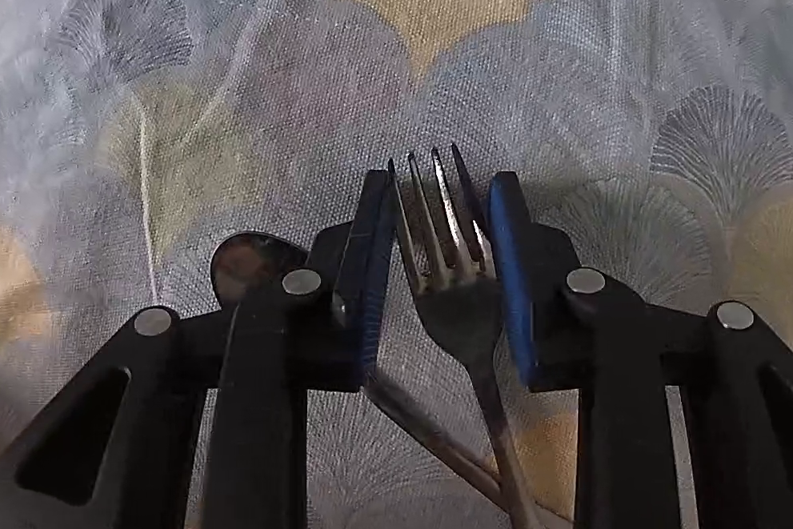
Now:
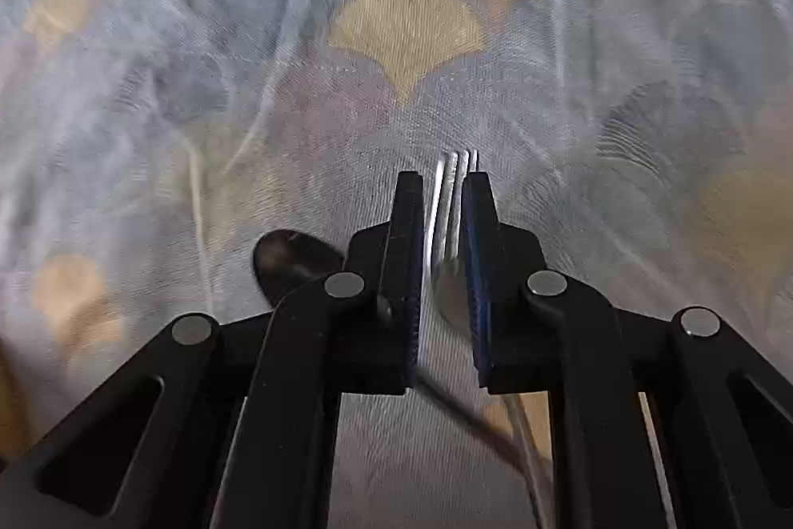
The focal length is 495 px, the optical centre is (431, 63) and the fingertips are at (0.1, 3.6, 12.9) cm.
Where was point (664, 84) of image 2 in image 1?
[725, 90]
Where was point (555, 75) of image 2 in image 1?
[609, 64]
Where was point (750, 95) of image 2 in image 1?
out of view
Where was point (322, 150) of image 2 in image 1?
[308, 129]
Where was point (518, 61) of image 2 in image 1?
[565, 41]
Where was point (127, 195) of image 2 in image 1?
[62, 161]
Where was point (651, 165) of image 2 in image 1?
[705, 184]
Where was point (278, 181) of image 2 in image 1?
[249, 163]
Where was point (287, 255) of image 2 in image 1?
[262, 265]
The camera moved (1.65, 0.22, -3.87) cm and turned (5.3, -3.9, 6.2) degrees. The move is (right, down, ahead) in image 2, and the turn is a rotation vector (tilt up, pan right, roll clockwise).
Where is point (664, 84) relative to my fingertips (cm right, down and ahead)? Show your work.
Same point in image 1: (725, 90)
Lens distortion: too large to triangulate
Depth ≈ 16.4 cm
Right of the camera ≈ 8.4 cm
Down from the camera ≈ 0.8 cm
From the fingertips = (right, down, depth) - fingertips = (8.4, 0.8, 16.4) - (0.1, 3.6, 12.9) = (8.3, -2.8, 3.5) cm
Would closing now pinch that exact spot? no
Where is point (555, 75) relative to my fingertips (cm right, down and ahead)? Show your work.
Same point in image 1: (609, 64)
Lens distortion: small
Corrected for the turn = (609, 64) rotated by (-5.3, 3.9, -6.2) degrees = (650, 89)
Disparity in x = 650 - 555 = 95 px
Pixels from centre = 650 - 431 = 219 px
Depth = (focal length * move right - pixels from centre * move ahead) / disparity = (495 * 1.65 - 219 * (-3.87)) / 95 = (816.75 - (-847.53)) / 95 = 1664.28 / 95 = 17.5 cm
Right of the camera = (x - centre x) * depth / focal length = (555 - 431) * 17.5 / 495 = 4.4 cm
Down from the camera = (y - centre y) * depth / focal length = (75 - 63) * 17.5 / 495 = 0.4 cm
From the fingertips = (right, down, depth) - fingertips = (4.4, 0.4, 17.5) - (0.1, 3.6, 12.9) = (4.3, -3.2, 4.6) cm
Would closing now pinch that exact spot? no
